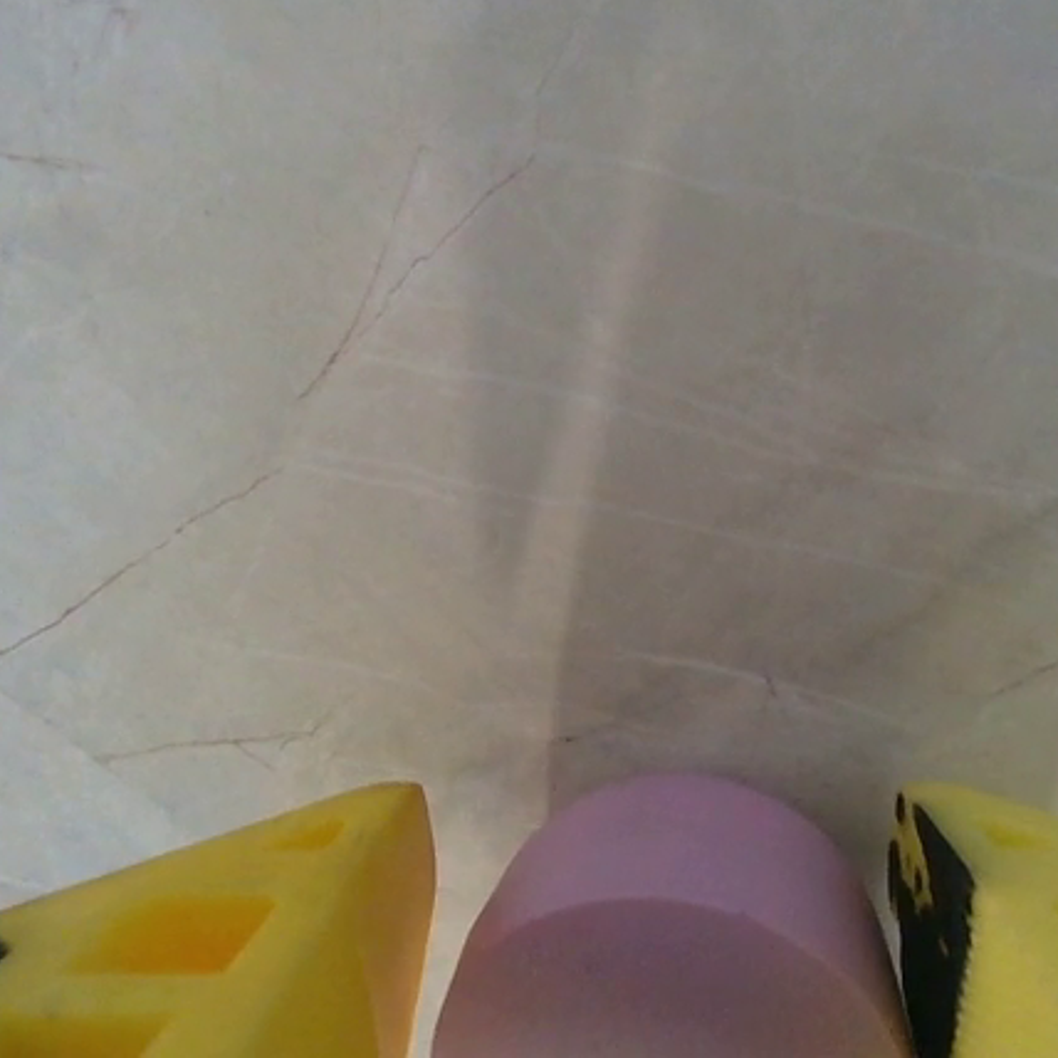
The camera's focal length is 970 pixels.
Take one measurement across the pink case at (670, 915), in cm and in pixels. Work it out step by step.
Real size ≈ 3.4 cm
Edge pixels: (480, 915), (871, 915)
Apparent size = 871 − 480 = 391 px
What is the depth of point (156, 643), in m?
0.104
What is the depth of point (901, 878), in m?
0.089
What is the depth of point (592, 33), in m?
0.084
